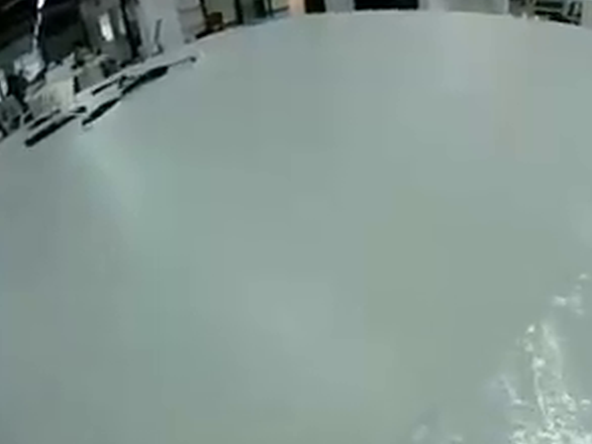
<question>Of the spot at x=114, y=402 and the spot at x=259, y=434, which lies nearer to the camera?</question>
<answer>the spot at x=259, y=434</answer>
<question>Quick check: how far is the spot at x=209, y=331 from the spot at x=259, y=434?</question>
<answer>approximately 2.6 inches</answer>
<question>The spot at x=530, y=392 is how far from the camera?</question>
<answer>approximately 5.1 inches</answer>
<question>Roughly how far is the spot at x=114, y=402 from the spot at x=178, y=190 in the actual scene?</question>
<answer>approximately 8.0 inches</answer>
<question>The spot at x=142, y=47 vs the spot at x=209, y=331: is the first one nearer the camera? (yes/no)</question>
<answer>no</answer>
